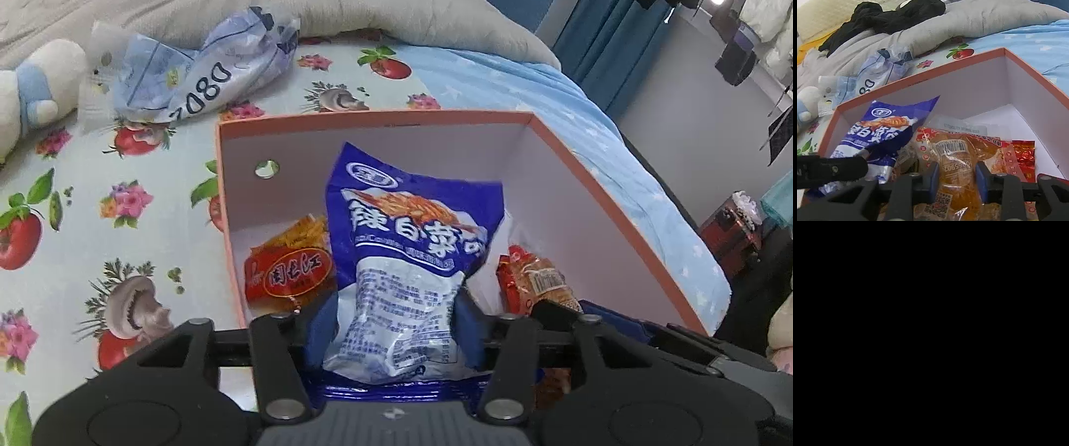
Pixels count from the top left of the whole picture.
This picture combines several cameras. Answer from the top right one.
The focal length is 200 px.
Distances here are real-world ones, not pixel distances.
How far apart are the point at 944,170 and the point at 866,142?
8.4cm

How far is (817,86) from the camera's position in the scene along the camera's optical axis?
22.13 inches

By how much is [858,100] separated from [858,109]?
0.67 inches

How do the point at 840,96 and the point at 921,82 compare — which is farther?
the point at 840,96

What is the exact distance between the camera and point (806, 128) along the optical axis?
0.545 metres

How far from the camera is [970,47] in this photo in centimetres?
59.2

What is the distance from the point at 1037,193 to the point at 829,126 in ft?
0.949

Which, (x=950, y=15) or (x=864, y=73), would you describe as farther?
(x=950, y=15)

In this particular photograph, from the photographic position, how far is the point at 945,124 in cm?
17.7

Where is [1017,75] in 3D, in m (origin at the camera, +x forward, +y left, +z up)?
(0.277, -0.124, 0.053)

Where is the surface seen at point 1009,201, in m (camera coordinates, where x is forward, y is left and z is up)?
(0.066, -0.028, -0.034)

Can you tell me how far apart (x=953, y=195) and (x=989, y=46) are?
1.716ft

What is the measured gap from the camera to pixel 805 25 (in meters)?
1.569

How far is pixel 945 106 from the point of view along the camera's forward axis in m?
0.343

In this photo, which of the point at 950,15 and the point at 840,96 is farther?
the point at 950,15

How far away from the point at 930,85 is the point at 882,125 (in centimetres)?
13.5

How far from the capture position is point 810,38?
164.3cm

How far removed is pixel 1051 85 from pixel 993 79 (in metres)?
0.140

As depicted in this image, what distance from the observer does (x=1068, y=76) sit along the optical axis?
1.175ft

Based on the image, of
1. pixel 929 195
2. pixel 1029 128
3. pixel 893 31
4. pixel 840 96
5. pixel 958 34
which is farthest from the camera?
pixel 893 31

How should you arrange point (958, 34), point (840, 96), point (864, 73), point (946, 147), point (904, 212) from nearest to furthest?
point (904, 212), point (946, 147), point (864, 73), point (840, 96), point (958, 34)

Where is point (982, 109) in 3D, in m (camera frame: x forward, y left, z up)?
(0.353, -0.089, 0.002)

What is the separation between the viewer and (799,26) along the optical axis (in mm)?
1567
